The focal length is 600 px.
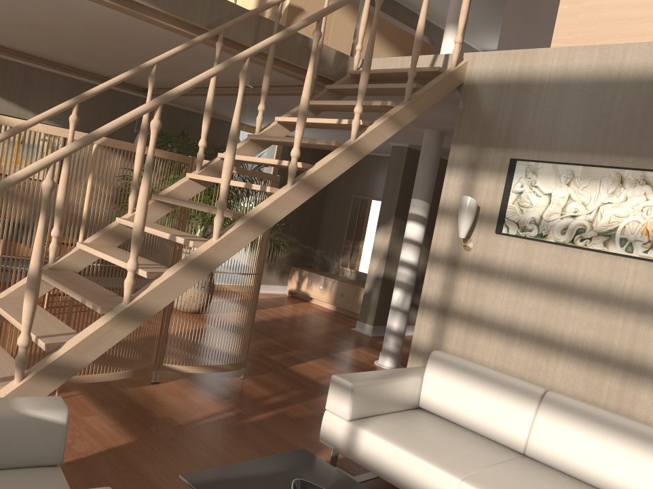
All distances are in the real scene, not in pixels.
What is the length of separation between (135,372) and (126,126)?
4.09 meters

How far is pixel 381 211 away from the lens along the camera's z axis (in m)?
7.55

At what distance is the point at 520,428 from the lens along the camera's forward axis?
10.4 feet

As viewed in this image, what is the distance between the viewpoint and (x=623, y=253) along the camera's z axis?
334 cm

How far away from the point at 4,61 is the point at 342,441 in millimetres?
5451

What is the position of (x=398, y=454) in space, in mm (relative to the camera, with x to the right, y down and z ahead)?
(354, 1028, 2945)

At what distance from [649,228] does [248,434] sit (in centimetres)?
261

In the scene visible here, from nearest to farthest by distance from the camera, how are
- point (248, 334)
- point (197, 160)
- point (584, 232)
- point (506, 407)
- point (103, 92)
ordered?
point (506, 407) < point (584, 232) < point (197, 160) < point (248, 334) < point (103, 92)

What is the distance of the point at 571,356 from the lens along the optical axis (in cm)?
350

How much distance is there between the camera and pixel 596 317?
3.42m

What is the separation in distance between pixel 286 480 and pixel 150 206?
1.94 m

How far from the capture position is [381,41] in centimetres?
654

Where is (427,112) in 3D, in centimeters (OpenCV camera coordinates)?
(84, -110, 503)

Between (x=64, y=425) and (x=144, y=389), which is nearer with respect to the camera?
(x=64, y=425)

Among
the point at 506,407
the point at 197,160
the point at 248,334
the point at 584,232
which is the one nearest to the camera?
the point at 506,407

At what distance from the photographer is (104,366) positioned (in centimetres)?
447

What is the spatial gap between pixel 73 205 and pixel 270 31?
3.87 m

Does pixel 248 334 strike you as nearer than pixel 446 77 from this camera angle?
No

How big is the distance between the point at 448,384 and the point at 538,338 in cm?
64

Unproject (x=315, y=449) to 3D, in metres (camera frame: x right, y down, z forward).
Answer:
(-0.06, 1.26, 3.69)

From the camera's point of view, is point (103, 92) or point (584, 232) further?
point (103, 92)

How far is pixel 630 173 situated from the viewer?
11.0ft

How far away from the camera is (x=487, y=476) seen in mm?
2761
